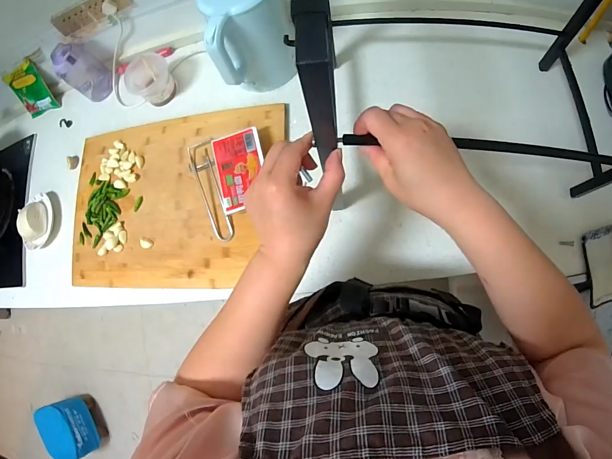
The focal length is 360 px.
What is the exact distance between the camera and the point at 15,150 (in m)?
0.730

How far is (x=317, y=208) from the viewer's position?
0.338m

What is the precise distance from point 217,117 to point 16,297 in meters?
0.699

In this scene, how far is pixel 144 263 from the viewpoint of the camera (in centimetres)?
65.7

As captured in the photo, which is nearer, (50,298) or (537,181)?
(537,181)

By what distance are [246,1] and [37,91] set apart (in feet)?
2.238

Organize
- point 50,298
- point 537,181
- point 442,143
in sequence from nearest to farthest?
point 442,143, point 537,181, point 50,298

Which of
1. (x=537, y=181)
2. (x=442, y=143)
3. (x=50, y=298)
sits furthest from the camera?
(x=50, y=298)

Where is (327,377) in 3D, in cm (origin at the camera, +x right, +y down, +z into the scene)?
(1.6, 11.4, 26.1)

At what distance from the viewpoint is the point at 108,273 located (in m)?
0.661

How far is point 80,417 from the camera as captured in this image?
116.6 centimetres

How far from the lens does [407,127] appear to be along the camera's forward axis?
0.283m

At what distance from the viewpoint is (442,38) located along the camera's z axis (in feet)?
2.196

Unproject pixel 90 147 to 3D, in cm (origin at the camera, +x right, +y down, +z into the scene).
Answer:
(-50.6, -19.4, 71.7)

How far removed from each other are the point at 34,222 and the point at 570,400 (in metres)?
0.998

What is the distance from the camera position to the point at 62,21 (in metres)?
0.557

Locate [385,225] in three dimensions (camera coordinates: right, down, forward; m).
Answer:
(0.140, -0.008, 0.621)

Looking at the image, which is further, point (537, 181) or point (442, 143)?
point (537, 181)

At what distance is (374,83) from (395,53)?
9.3cm

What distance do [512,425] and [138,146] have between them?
0.773m

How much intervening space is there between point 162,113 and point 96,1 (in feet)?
1.016

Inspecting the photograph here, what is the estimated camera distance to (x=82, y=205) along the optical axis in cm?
69.5

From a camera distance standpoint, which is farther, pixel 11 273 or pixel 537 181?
pixel 11 273
